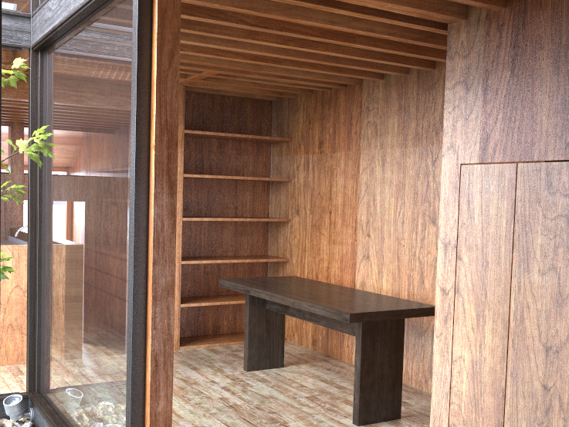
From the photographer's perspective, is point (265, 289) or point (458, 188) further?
point (265, 289)

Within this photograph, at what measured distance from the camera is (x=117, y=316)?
3106 millimetres

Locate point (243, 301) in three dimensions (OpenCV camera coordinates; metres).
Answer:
(-0.38, 0.81, 6.26)

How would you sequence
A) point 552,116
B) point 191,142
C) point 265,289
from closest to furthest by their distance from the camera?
point 552,116, point 265,289, point 191,142

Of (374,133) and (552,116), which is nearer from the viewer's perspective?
(552,116)

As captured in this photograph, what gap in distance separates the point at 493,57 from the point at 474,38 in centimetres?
17

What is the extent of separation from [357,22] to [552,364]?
2.05 metres

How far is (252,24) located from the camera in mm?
3798

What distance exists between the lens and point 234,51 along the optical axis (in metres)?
4.68

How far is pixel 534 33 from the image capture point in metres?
3.20

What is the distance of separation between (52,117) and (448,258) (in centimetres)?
251

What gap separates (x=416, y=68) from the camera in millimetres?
4872

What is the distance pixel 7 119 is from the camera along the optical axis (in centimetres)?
733

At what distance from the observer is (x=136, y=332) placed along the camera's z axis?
274cm

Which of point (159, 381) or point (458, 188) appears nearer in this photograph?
point (159, 381)

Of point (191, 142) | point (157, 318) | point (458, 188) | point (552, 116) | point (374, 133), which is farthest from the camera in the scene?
point (191, 142)

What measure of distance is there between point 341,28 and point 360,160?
194 cm

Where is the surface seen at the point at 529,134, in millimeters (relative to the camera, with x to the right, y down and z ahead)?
(1127, -362, 3209)

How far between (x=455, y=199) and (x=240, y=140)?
3.28 meters

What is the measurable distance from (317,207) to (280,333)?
49.9 inches

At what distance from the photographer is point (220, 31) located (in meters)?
4.01

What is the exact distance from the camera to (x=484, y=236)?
3420 mm

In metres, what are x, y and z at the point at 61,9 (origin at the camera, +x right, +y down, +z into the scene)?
(-1.22, -1.12, 3.76)
